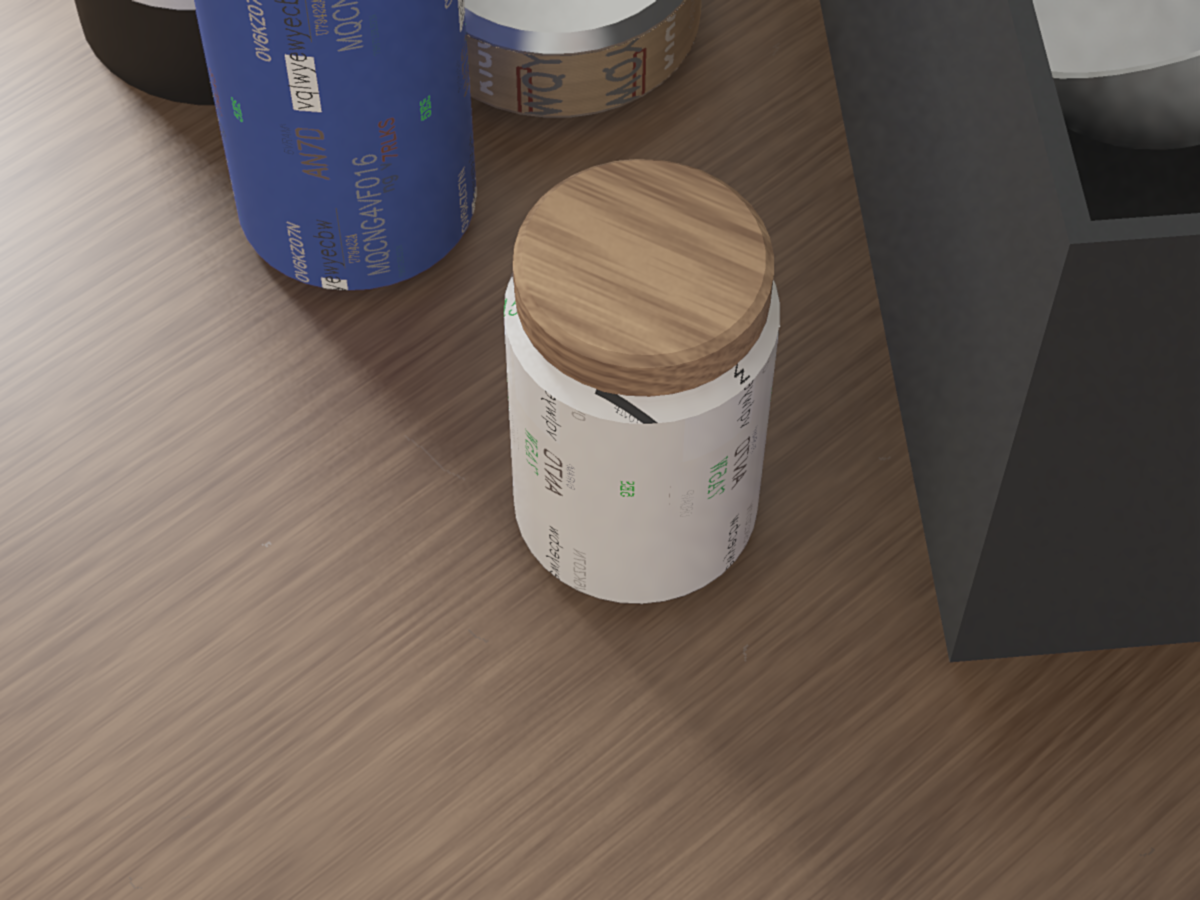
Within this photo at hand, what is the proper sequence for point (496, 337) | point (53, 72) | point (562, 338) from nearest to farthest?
point (562, 338), point (496, 337), point (53, 72)

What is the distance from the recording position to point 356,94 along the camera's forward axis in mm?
562

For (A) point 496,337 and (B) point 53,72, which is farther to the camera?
(B) point 53,72

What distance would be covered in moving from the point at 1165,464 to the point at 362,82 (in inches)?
8.28

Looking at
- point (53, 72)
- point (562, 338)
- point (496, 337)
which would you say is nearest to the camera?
point (562, 338)

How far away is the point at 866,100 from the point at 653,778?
0.198 metres

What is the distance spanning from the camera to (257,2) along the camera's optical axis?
536 mm

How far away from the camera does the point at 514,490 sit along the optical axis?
580 mm

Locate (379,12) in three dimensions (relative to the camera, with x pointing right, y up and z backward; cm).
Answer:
(-5.2, 10.3, -54.1)

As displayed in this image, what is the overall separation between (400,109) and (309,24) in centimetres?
4.1

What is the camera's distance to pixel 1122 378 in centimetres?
47.1

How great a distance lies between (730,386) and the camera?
20.07 inches

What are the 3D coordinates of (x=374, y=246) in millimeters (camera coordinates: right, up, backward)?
(-60, 54, -613)

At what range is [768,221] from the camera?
2.126 ft

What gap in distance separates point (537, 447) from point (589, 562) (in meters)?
0.041

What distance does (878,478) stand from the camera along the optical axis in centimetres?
60.3

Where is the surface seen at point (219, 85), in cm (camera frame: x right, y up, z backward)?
(-9.5, 9.1, -57.9)

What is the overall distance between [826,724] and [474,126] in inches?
8.30

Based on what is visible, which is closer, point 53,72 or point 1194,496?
point 1194,496

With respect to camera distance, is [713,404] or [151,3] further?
[151,3]

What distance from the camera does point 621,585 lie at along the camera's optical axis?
56.8cm

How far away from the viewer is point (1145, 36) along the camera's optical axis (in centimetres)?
63.3

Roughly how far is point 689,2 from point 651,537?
184 mm
